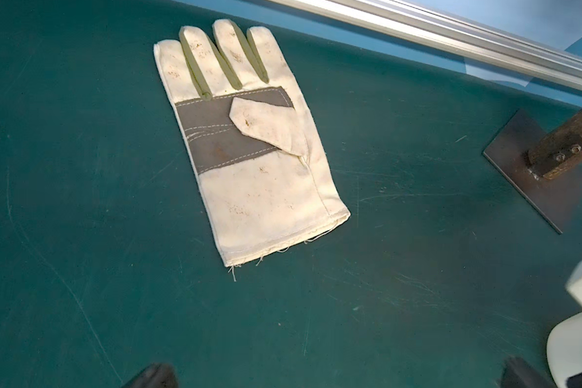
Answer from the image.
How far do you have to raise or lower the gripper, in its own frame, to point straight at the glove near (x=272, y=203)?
0.073 meters down
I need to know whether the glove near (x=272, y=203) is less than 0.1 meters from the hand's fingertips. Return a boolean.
false
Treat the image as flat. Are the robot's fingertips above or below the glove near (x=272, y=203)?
below
